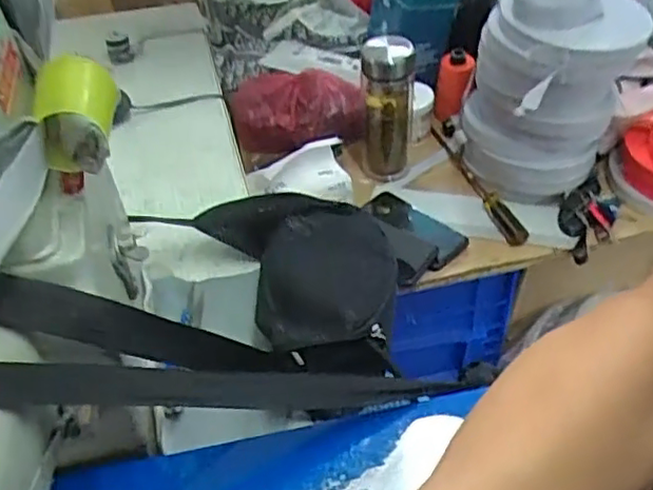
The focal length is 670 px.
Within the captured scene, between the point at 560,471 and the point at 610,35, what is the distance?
2.400 feet

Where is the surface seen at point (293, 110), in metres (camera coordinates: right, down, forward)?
(-0.054, -0.221, 1.091)

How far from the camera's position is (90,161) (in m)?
0.348

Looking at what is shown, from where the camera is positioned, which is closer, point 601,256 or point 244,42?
point 601,256

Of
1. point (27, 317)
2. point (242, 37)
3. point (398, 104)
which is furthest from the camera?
point (242, 37)

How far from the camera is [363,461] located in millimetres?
387

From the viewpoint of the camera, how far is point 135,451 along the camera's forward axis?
40.0cm

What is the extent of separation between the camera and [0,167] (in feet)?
1.002

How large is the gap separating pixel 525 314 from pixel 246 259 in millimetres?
655

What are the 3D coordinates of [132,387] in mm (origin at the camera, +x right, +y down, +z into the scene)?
(-95, 70, 326)

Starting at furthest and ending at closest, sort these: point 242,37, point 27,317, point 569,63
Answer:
1. point 242,37
2. point 569,63
3. point 27,317

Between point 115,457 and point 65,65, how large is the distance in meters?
0.228

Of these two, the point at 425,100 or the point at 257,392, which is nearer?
the point at 257,392

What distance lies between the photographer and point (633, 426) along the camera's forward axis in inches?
11.42

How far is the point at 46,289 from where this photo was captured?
1.098 feet

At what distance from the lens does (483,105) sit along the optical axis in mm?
994

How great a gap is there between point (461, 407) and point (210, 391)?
0.518ft

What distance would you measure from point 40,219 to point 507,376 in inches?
9.80

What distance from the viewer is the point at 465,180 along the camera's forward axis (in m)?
1.041

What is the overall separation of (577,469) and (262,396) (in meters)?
0.161

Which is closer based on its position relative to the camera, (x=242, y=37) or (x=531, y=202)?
(x=531, y=202)

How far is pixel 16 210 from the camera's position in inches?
12.33

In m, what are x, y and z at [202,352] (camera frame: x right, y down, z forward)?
(-0.071, 0.061, 0.381)
